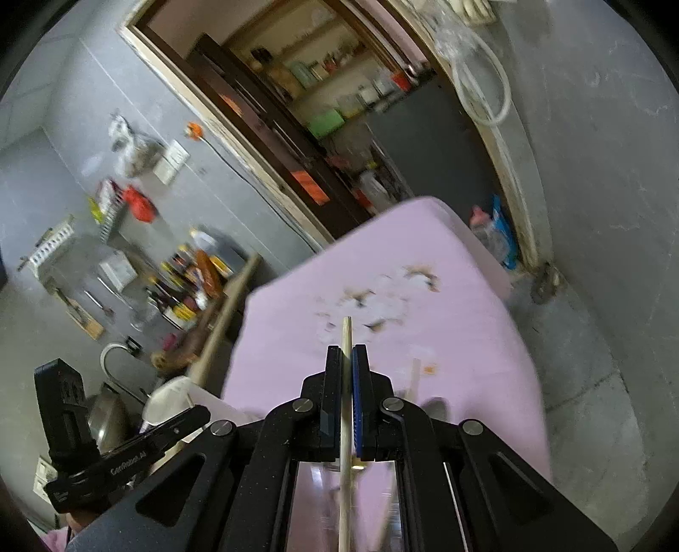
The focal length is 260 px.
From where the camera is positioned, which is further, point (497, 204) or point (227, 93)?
point (227, 93)

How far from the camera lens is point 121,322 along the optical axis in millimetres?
805

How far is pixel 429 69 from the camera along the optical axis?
815 millimetres

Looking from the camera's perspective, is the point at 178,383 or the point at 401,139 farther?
the point at 401,139

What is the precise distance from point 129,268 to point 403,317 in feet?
3.804

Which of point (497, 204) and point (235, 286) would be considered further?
point (497, 204)

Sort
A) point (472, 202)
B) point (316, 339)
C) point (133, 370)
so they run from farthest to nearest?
point (472, 202)
point (133, 370)
point (316, 339)

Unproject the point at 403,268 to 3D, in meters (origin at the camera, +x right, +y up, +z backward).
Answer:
(0.088, 0.024, -0.364)

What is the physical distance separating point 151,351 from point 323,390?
1.166 metres

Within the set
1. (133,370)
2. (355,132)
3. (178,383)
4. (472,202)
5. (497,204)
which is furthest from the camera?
(355,132)

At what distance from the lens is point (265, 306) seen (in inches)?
21.93

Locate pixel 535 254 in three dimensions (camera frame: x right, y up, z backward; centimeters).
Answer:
(81.8, 13.1, -87.4)

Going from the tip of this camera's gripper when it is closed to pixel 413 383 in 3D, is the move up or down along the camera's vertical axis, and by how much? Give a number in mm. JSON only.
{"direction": "down", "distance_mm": 56}

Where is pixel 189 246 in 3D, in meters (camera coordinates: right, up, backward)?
(-0.636, 0.165, -0.952)

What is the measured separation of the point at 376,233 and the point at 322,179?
1.167 m

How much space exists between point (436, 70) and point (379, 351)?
889 millimetres

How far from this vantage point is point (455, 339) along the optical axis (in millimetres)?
234

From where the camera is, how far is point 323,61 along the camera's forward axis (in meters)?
1.407

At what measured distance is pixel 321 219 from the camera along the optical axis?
953 millimetres

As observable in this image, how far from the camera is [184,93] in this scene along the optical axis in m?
0.569

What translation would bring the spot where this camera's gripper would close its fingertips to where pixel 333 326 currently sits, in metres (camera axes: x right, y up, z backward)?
(-0.012, -0.022, -0.250)

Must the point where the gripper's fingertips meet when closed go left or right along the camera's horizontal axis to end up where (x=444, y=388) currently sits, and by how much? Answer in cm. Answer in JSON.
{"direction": "right", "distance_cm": 9.1}

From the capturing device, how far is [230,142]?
2.314 ft

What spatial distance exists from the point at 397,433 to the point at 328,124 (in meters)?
1.960

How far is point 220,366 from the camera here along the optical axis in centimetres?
64.5

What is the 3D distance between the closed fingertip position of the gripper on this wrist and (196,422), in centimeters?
14.9

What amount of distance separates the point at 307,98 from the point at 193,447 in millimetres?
2193
